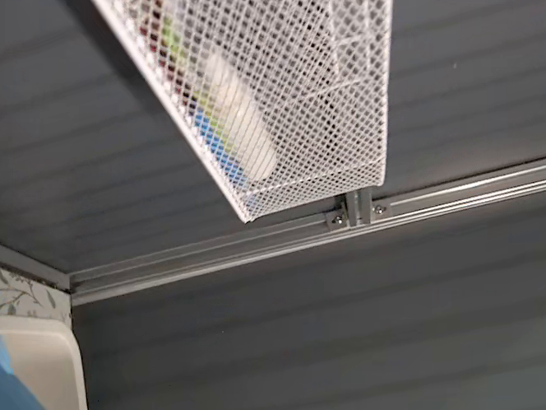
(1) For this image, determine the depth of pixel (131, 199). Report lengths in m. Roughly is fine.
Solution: about 0.66 m
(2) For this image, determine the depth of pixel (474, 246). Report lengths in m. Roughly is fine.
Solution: about 0.79 m
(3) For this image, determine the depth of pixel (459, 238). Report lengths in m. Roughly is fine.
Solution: about 0.79 m
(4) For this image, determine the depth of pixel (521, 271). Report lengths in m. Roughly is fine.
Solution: about 0.77 m
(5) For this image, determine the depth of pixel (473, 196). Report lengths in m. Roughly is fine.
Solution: about 0.79 m
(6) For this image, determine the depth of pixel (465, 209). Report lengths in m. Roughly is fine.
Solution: about 0.80 m
